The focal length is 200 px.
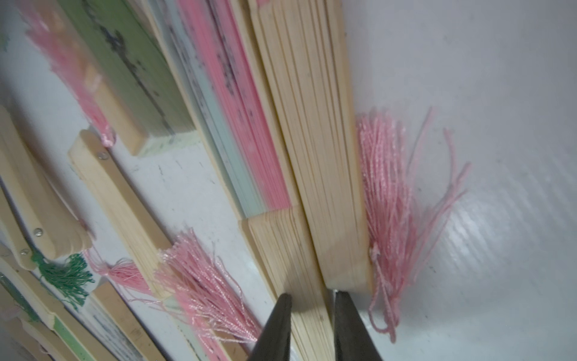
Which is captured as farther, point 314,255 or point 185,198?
point 185,198

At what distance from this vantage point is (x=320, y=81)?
6.0 centimetres

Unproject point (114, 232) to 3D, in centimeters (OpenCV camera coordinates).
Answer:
(-12.3, 3.1, 13.9)

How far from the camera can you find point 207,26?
63 millimetres

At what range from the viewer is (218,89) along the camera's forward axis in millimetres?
69

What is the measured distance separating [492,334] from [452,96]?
81 mm

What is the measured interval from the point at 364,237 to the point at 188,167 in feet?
0.285

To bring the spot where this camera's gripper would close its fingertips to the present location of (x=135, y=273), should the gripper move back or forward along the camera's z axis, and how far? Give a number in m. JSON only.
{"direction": "forward", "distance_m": 0.045}

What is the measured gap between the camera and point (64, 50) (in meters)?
0.079

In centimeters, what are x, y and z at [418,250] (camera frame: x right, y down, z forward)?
(4.6, 2.3, 7.4)

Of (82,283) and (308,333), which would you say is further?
(82,283)

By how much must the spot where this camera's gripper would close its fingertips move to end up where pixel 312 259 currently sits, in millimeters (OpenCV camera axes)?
(3, -24, -17)

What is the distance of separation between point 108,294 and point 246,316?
124mm

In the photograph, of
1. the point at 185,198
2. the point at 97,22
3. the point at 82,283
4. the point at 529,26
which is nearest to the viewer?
the point at 529,26

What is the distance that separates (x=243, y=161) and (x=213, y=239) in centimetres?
5.4

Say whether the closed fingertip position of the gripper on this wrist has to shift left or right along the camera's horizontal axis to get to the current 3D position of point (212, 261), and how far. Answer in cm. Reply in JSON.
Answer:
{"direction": "left", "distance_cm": 4.9}

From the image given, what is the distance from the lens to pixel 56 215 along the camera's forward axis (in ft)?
0.453

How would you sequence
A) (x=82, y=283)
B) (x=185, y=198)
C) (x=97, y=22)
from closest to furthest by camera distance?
(x=97, y=22), (x=185, y=198), (x=82, y=283)

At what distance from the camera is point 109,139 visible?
113 millimetres

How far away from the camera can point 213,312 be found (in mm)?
116

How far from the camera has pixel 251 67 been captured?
2.52 inches

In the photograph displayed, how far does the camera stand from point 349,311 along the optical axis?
0.251 ft

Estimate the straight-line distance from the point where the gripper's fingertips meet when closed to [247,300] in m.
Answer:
0.035

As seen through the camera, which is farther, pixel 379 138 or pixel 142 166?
pixel 142 166

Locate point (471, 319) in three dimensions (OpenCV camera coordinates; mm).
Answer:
(66, 47, 75)

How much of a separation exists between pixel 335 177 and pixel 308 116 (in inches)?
0.80

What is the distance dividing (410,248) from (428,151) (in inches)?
1.28
